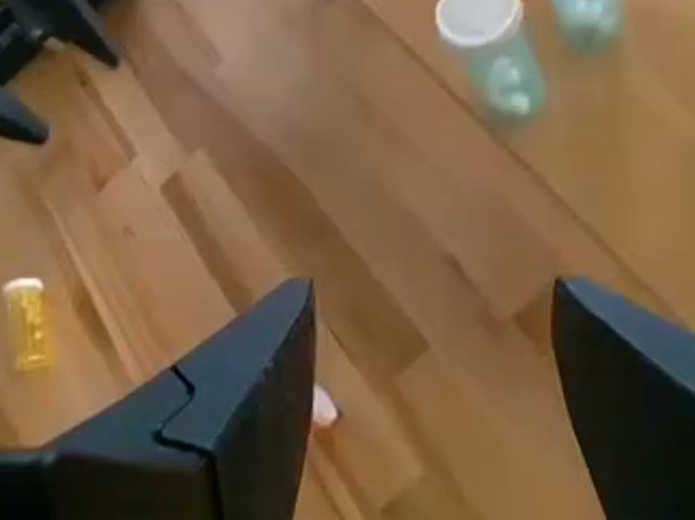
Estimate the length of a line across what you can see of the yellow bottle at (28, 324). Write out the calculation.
Physical size ≈ 6.7 cm
Edges: (22, 280), (36, 369)
Size in pixels = √((36 − 22)² + (369 − 280)²) = 90 px
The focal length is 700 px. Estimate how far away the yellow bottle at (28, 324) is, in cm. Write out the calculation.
Depth = focal length × physical size / size in pixels = 700 × 6.7 / 90 = 52.1 cm
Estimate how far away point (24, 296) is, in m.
0.522
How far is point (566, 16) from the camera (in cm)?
25.1
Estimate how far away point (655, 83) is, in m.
0.251
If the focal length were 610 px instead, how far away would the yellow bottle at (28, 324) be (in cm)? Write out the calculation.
Depth = focal length × physical size / size in pixels = 610 × 6.7 / 90 = 45.4 cm
